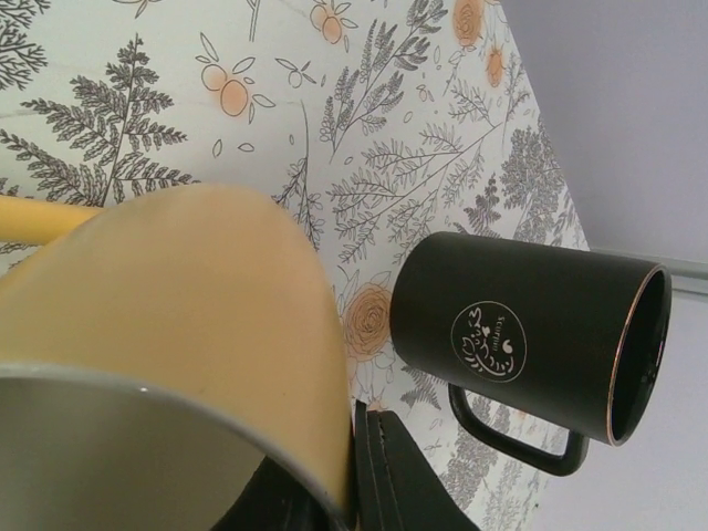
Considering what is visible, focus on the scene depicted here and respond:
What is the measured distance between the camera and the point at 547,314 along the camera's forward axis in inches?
7.91

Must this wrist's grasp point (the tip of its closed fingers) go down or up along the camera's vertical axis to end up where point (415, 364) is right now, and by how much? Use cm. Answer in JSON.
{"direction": "down", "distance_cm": 2.0}

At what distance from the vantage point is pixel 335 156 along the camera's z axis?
213 mm

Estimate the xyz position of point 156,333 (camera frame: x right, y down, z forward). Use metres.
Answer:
(-0.029, 0.010, 0.068)

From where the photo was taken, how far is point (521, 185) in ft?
1.127

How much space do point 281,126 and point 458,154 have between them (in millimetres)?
129

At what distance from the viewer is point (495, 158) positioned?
31.0 centimetres

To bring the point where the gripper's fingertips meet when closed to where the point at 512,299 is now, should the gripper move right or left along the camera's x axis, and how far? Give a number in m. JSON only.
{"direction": "right", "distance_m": 0.072}

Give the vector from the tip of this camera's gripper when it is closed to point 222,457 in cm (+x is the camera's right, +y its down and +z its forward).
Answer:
(-3.4, 1.7, 3.1)

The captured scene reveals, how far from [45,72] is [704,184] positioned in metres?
0.475

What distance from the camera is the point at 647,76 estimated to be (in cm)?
34.8

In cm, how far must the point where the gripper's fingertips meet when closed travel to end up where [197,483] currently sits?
5.6

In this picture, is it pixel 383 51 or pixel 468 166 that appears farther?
pixel 468 166

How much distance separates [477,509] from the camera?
38.8cm

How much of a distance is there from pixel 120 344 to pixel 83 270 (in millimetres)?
21

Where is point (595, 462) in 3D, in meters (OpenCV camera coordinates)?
(0.247, 0.202, 0.490)

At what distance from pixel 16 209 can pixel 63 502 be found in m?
0.075

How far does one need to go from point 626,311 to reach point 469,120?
0.147m

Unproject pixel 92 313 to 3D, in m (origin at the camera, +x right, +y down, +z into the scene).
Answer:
(-0.038, 0.007, 0.067)

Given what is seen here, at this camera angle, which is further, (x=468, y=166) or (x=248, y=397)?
(x=468, y=166)

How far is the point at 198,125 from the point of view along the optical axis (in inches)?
6.48

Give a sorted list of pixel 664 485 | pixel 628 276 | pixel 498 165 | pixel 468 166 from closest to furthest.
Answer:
pixel 628 276 → pixel 468 166 → pixel 498 165 → pixel 664 485

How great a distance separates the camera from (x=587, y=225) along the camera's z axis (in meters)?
0.533

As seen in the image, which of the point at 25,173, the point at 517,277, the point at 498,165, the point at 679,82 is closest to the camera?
the point at 25,173

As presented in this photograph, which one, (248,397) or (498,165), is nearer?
(248,397)

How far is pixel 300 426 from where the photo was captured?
0.072 m

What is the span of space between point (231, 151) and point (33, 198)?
0.222 ft
